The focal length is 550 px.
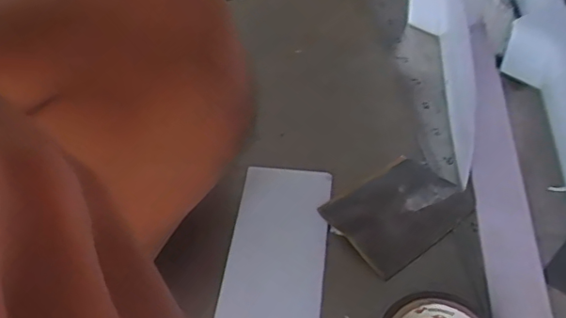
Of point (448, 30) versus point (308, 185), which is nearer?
point (308, 185)

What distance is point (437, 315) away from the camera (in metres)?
0.259

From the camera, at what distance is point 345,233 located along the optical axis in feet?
0.966

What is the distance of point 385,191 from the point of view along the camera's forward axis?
1.022ft

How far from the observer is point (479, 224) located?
30.4 cm

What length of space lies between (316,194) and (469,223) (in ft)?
0.280

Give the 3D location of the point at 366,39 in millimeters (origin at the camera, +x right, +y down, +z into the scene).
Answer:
(63, -91, 420)

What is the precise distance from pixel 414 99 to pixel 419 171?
0.068m

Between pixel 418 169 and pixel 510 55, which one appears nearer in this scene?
pixel 418 169

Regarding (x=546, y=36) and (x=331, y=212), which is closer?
(x=331, y=212)

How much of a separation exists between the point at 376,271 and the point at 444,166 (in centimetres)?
8.6

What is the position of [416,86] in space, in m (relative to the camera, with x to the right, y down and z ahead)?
(0.092, -0.050, 0.381)

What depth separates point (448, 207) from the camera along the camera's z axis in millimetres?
302

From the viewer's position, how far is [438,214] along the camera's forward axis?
0.297 metres

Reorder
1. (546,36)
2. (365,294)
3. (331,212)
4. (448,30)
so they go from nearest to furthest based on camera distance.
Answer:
1. (365,294)
2. (331,212)
3. (546,36)
4. (448,30)

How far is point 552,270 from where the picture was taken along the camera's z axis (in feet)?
0.932

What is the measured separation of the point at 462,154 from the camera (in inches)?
12.20

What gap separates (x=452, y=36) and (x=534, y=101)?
0.084 meters

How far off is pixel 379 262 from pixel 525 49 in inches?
7.31

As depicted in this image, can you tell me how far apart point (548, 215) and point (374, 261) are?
0.106 meters

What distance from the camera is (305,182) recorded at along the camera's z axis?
0.322 meters

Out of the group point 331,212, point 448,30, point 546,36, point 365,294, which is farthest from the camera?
point 448,30

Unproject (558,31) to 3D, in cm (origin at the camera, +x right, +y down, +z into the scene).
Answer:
(17.3, -8.0, 34.9)
